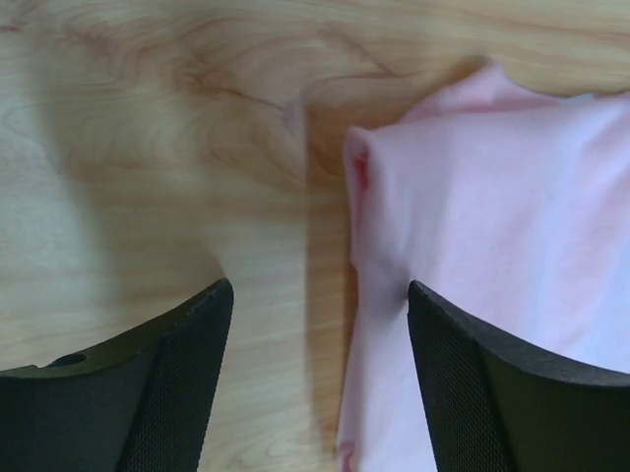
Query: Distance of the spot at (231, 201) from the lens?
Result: 14.0 cm
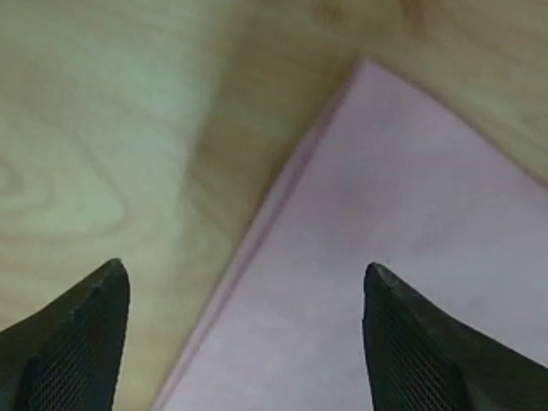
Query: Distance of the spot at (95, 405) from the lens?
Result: 11.9 cm
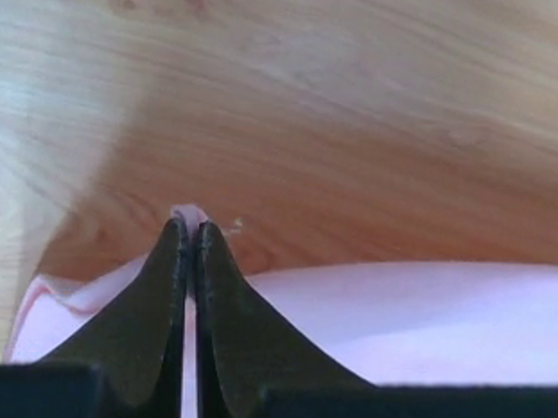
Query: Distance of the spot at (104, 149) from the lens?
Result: 20.9 cm
